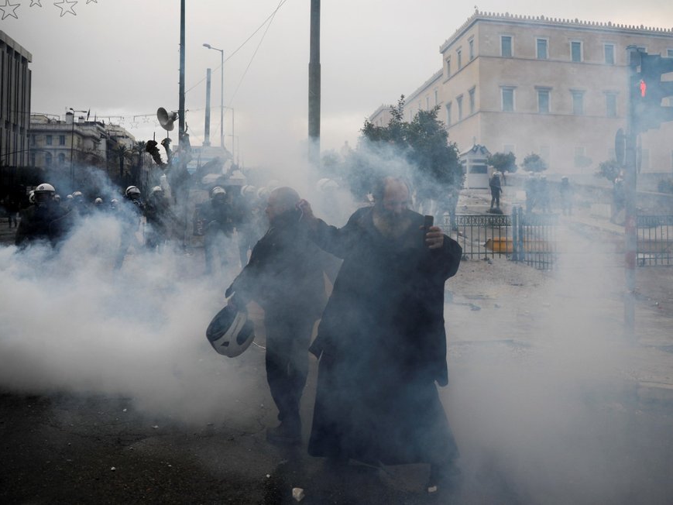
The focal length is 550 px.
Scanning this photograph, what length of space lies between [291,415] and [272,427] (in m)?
0.18

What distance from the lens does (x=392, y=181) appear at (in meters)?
3.09

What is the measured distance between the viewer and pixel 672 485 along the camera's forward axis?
114 inches

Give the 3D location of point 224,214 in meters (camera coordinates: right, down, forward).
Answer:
(-2.00, -0.69, 9.93)

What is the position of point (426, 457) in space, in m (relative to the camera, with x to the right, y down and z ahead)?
(0.49, 1.11, 2.97)

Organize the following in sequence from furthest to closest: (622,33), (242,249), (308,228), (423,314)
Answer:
(622,33)
(242,249)
(308,228)
(423,314)

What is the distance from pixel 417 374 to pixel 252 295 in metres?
1.27

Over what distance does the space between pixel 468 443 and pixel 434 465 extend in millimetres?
606

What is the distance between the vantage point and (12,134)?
96.3ft

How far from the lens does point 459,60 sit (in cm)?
3946

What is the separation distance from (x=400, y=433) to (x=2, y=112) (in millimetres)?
20965

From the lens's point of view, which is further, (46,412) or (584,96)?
(584,96)

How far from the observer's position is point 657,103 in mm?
5782

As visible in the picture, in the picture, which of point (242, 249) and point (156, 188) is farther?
point (156, 188)

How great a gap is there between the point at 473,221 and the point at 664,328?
8006 mm

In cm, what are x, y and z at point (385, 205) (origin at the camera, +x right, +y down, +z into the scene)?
(28, -27, 313)

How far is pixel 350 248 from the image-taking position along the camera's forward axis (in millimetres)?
3304

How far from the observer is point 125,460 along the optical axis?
127 inches

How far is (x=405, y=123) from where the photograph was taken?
13.6 meters

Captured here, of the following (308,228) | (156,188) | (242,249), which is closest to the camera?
(308,228)

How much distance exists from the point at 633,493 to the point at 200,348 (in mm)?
3947

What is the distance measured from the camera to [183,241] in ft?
41.9

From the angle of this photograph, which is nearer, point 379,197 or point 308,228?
point 379,197
